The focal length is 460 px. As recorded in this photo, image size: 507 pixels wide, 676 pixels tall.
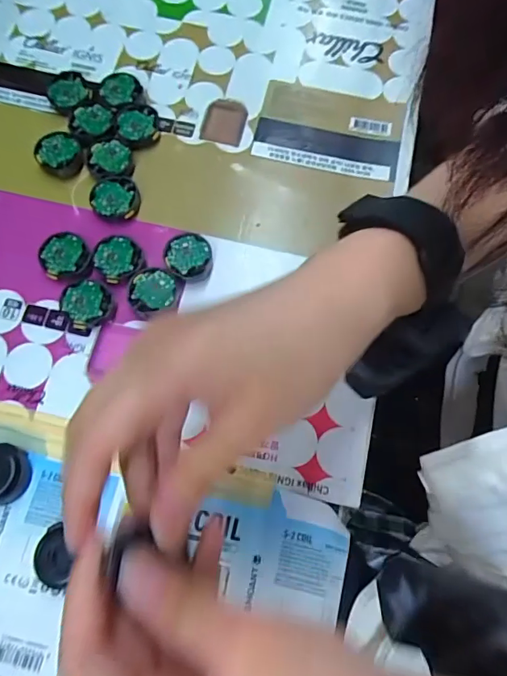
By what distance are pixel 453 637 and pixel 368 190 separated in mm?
256

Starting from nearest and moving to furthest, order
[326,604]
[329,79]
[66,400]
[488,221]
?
[488,221], [326,604], [66,400], [329,79]

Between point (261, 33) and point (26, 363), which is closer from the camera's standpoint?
point (26, 363)

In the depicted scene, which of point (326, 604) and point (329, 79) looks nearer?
point (326, 604)

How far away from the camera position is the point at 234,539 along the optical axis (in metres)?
0.24

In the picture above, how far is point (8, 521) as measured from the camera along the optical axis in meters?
0.24

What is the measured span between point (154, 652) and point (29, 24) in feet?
1.38

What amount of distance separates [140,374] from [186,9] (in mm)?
341

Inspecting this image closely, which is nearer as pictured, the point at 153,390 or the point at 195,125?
the point at 153,390

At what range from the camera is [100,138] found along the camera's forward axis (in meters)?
0.31

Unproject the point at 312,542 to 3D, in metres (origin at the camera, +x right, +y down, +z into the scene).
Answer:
(0.031, 0.108, 0.241)

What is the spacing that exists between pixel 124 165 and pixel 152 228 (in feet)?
0.15

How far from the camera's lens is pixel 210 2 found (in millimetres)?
358

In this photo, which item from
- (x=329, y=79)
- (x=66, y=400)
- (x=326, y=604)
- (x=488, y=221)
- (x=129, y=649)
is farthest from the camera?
(x=329, y=79)

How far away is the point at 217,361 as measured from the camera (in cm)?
14.5

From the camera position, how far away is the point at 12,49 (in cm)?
33.9

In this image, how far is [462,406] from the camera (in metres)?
0.29

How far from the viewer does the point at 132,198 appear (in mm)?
293

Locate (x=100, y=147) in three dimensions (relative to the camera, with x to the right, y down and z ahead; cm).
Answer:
(-10.2, -12.7, 30.3)

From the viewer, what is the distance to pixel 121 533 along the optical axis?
0.552ft

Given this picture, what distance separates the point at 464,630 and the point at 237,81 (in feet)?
1.16

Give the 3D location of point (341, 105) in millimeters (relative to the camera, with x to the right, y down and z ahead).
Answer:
(64, -169, 333)
